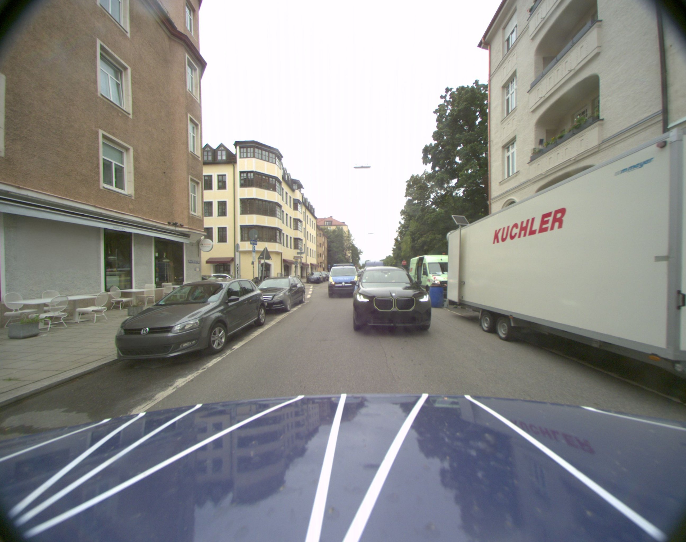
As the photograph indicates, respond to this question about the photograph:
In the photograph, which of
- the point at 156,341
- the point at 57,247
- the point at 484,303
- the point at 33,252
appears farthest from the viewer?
the point at 57,247

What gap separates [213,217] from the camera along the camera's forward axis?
2901 cm

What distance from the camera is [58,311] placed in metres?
6.29

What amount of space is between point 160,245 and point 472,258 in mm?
16264

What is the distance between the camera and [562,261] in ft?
12.0

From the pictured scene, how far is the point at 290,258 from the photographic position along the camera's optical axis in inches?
1450

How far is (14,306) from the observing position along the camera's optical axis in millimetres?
6635

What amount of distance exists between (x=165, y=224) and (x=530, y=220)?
14579mm

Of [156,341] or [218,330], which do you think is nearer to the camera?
[156,341]

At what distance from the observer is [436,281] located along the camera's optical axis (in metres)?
12.7

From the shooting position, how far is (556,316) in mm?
3726

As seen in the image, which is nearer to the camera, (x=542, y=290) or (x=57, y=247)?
(x=542, y=290)

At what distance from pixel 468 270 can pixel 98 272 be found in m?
12.8

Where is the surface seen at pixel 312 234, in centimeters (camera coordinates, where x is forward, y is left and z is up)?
(5499, 726, 895)

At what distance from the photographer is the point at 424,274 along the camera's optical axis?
13722mm

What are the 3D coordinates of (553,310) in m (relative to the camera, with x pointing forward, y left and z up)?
(3.78, -3.28, -0.57)

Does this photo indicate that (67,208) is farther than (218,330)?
Yes

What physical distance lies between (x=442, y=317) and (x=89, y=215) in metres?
13.0

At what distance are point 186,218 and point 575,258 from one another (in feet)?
50.2

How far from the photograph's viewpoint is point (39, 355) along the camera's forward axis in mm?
4983

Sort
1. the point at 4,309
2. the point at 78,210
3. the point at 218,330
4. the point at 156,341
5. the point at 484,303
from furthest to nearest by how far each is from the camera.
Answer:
the point at 78,210, the point at 4,309, the point at 484,303, the point at 218,330, the point at 156,341

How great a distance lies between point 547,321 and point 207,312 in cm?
610

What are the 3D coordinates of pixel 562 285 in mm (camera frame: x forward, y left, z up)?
(3632, -3293, -172)
